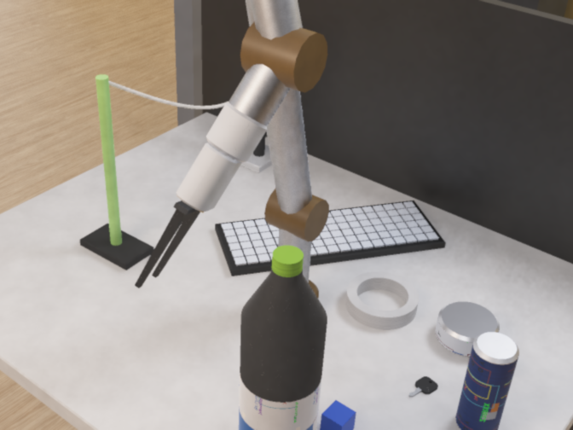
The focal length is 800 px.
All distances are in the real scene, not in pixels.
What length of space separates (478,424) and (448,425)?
4.5 cm

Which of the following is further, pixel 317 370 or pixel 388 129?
pixel 388 129

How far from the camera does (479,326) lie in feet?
3.670

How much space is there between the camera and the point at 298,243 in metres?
1.092

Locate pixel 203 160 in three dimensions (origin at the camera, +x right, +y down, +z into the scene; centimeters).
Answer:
(-8.3, -5.4, 80.2)

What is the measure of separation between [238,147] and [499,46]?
593mm

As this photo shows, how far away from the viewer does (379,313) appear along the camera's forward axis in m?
1.148

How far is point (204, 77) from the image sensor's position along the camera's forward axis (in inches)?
65.22

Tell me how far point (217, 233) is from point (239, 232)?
4.0cm

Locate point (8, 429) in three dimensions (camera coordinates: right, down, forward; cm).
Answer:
(-71.9, 55.4, 206.1)

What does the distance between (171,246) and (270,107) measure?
0.631ft

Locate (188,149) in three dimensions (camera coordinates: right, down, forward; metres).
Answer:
(-0.192, -0.127, 1.561)

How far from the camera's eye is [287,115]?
94.2cm

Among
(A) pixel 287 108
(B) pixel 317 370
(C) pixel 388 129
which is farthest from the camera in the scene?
(C) pixel 388 129

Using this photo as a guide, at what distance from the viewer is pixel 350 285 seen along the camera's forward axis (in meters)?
1.197

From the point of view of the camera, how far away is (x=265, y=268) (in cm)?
124.6

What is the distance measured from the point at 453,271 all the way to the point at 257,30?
625 millimetres

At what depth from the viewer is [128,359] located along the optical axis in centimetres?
108.0

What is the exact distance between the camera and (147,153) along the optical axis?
1.540m

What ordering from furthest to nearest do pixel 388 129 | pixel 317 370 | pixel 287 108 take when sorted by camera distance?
1. pixel 388 129
2. pixel 287 108
3. pixel 317 370

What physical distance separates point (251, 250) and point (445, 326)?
329 mm
